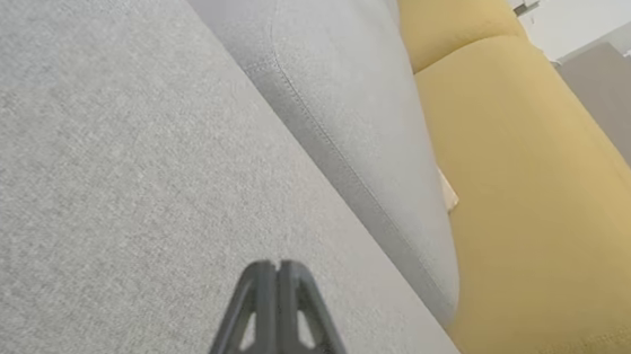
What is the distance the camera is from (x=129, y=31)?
288 mm

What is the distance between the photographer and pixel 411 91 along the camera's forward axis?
119.9 cm

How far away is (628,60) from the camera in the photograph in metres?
1.766

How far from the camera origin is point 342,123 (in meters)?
0.704

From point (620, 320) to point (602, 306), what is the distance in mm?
31

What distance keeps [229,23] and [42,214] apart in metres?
0.570

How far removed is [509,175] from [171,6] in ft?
3.050

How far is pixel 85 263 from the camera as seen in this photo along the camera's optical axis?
0.185m

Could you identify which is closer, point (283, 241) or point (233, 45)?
point (283, 241)

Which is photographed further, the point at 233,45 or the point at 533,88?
the point at 533,88

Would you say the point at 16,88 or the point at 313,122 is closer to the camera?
the point at 16,88

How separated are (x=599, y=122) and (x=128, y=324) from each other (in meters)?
1.682

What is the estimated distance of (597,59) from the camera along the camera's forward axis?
6.099 ft

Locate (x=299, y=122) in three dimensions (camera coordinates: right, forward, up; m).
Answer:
(-0.019, 0.655, 0.063)

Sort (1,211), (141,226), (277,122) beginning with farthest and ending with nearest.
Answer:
(277,122), (141,226), (1,211)

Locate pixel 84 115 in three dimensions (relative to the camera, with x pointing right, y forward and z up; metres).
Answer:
(-0.094, 0.221, 0.025)

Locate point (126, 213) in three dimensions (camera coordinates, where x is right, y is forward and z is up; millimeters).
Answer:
(-75, 215, -14)

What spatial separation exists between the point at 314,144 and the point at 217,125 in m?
0.353

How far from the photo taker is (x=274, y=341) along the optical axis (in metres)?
0.080

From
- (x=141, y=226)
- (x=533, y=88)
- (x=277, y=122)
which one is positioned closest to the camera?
(x=141, y=226)

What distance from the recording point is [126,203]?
21.8cm

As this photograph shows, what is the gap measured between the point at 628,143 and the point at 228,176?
1474 mm

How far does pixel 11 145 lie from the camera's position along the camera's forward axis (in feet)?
0.599
